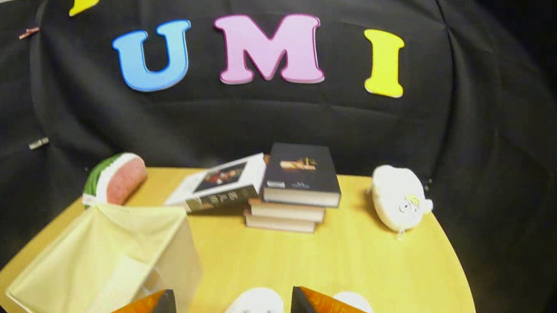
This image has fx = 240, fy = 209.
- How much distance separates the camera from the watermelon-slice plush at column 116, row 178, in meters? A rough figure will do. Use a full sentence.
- In this image, the depth of the watermelon-slice plush at column 116, row 178 is roughly 0.56 m.
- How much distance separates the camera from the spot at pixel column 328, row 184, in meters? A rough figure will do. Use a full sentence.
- In this image, the depth of the spot at pixel column 328, row 184 is roughly 0.49 m.
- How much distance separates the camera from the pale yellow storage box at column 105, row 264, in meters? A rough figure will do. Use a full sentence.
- In this image, the depth of the pale yellow storage box at column 105, row 264 is roughly 0.32 m.
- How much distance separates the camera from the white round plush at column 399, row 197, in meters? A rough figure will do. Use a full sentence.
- In this image, the depth of the white round plush at column 399, row 197 is roughly 0.51 m.
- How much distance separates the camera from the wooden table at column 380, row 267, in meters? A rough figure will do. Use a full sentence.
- In this image, the depth of the wooden table at column 380, row 267 is roughly 0.39 m.
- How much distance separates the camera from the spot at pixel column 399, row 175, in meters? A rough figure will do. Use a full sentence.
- In this image, the depth of the spot at pixel column 399, row 175 is roughly 0.56 m.
